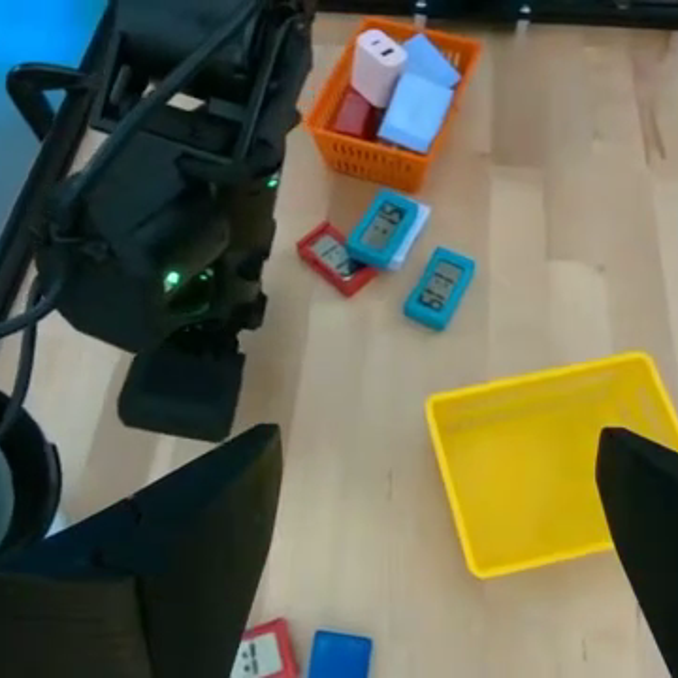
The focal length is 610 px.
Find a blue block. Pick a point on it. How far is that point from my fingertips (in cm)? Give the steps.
Where the fingertips would meet: pixel (437, 451), depth ≈ 11.0 cm
Blue block: pixel (419, 106), depth ≈ 48.7 cm
Ahead = object depth - fingertip depth = 48.7 - 11.0 = 37.7 cm
Right of the fingertips ≈ 2.1 cm
Down from the fingertips ≈ -21.0 cm
Total distance = √(ahead² + right² + down²) = √(37.7² + 2.1² + (-21.0)²) = 43.2 cm
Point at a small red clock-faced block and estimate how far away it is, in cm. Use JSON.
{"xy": [347, 274], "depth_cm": 48.4}
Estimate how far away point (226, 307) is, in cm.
35.0
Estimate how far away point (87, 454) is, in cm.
43.0
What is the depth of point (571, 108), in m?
0.584
